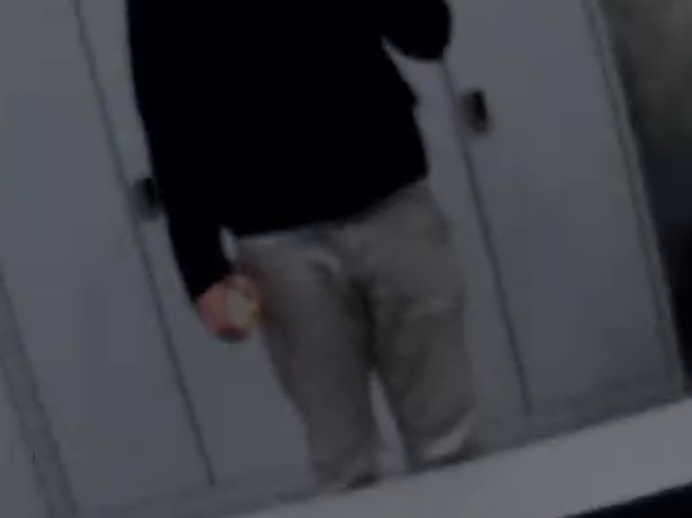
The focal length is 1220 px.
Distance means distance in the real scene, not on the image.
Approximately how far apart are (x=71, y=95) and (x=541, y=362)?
1.604 m

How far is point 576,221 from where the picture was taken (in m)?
3.526

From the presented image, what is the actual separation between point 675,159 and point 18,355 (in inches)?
87.65

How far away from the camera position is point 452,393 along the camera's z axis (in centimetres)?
213.3

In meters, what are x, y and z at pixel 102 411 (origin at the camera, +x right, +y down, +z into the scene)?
(-0.744, 0.466, 3.643)

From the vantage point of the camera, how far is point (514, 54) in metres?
3.450

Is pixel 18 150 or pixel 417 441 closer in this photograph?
pixel 417 441

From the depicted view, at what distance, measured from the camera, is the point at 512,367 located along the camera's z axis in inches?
141.36

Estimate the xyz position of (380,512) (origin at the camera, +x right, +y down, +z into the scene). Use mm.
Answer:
(30, 226, 1064)

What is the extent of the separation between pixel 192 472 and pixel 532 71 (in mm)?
1575

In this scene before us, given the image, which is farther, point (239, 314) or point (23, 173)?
point (23, 173)

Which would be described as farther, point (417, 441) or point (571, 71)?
point (571, 71)

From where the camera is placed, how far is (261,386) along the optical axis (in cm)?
360.5

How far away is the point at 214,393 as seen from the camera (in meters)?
3.615

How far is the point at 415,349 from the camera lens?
2095 mm

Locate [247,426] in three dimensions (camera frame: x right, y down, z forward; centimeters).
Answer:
(-29.4, 50.3, 362.5)

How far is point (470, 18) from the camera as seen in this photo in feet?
11.261

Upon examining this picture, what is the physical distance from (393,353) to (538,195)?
1524 millimetres

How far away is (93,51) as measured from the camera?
11.432ft

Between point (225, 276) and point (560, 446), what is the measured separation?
38.17 inches

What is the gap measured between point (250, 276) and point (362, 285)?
0.630 feet
